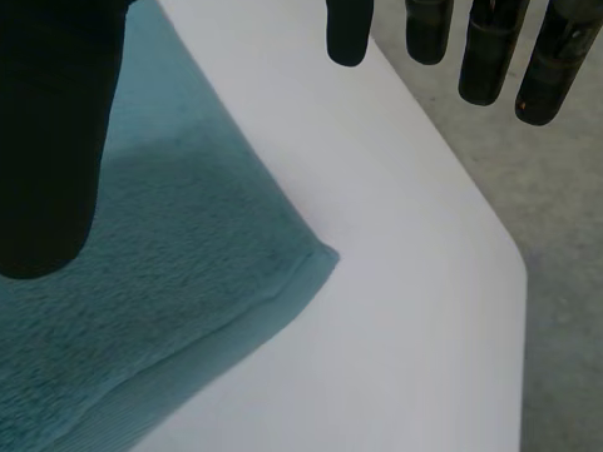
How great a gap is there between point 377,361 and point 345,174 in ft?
0.47

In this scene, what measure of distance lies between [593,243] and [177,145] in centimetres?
56.8

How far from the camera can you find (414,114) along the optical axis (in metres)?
0.59

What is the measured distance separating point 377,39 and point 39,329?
1.833ft

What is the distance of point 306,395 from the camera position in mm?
234

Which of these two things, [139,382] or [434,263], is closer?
[139,382]

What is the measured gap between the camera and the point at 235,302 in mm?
229

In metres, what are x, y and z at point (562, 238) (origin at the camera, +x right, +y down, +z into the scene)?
(0.341, 0.016, 0.625)

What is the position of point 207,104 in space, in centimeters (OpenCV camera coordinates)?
(-5.3, -7.0, 28.8)

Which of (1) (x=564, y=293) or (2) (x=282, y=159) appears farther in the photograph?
(1) (x=564, y=293)

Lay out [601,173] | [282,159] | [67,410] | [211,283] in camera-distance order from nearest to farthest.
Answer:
[67,410]
[211,283]
[282,159]
[601,173]

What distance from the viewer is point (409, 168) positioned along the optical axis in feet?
1.56

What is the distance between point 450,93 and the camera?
61.1cm

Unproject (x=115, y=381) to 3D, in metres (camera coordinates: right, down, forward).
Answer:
(-0.064, 0.054, 0.173)

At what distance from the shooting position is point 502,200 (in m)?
0.64

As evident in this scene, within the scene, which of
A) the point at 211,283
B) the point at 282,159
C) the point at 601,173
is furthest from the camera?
the point at 601,173

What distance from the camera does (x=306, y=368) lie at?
24.2 centimetres

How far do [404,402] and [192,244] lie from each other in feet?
0.52

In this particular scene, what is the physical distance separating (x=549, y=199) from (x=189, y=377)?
0.56 metres

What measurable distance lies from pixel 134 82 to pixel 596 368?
71.8 centimetres

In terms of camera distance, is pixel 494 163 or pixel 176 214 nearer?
pixel 176 214

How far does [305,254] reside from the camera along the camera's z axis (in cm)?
28.4

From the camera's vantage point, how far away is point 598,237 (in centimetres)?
60.5
